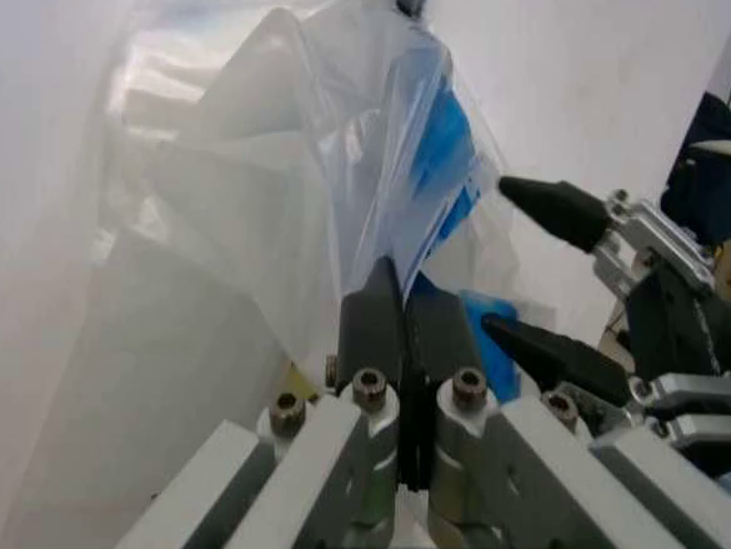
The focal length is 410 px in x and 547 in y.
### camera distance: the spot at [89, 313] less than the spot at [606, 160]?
Yes

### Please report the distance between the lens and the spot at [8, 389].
Roughly 24.4 cm

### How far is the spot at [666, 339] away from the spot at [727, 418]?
Roughly 3.5 cm

